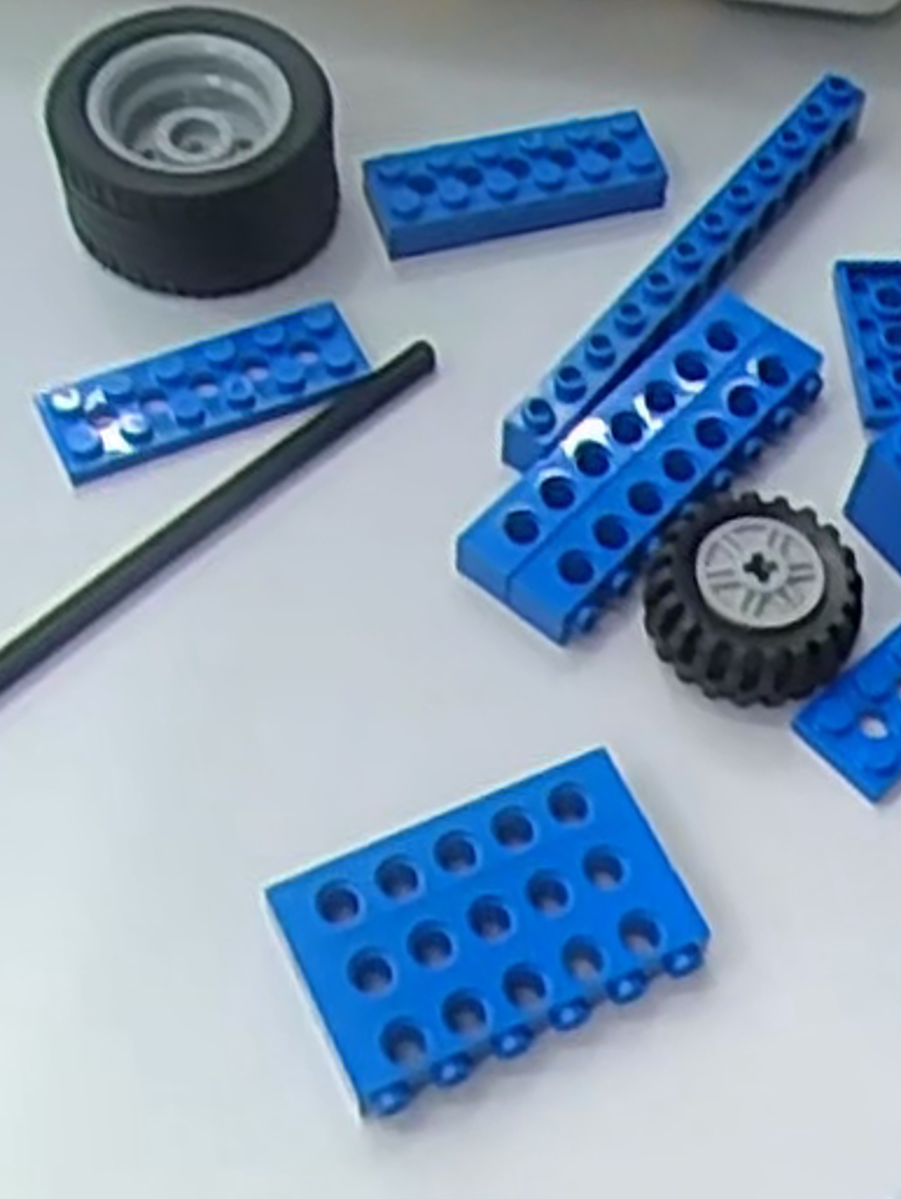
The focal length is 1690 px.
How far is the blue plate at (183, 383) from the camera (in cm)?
25.6
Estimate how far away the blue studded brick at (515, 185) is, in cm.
28.1
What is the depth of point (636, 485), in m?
0.248
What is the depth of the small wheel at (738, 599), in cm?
23.8
